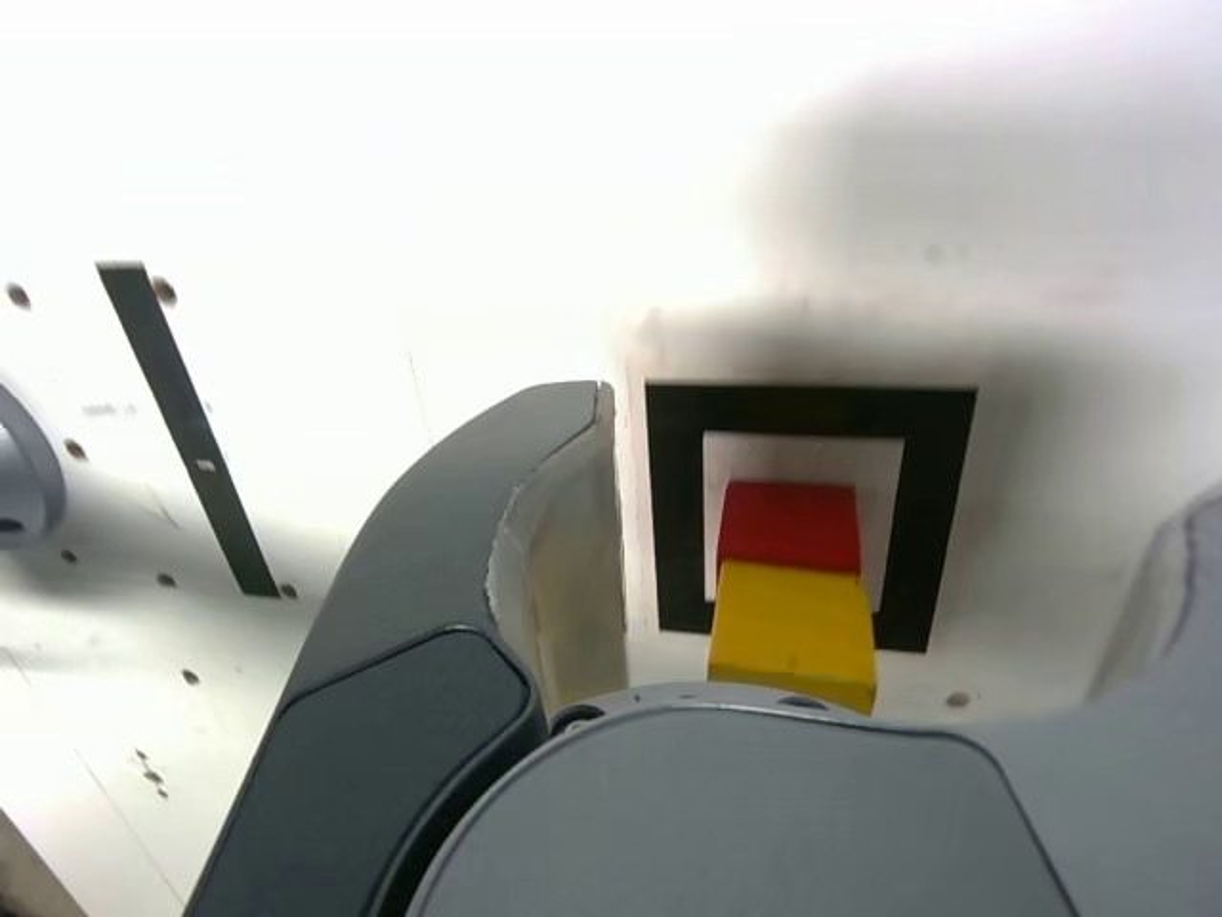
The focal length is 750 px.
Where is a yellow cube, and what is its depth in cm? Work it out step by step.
Position in the image: (791, 629)
Edge pixels: (715, 625), (874, 646)
Span in the image = √((874 - 715)² + (646 - 625)²) = 160 px
True span ≈ 4.0 cm
Depth = focal length × true span / span in the image = 750 × 4.0 / 160 = 18.8 cm
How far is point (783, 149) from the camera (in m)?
0.19
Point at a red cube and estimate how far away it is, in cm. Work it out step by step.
Position in the image: (778, 524)
Edge pixels: (721, 525), (858, 529)
Span in the image = √((858 - 721)² + (529 - 525)²) = 137 px
True span ≈ 4.0 cm
Depth = focal length × true span / span in the image = 750 × 4.0 / 137 = 21.9 cm
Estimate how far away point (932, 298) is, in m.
0.20
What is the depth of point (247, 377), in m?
0.27
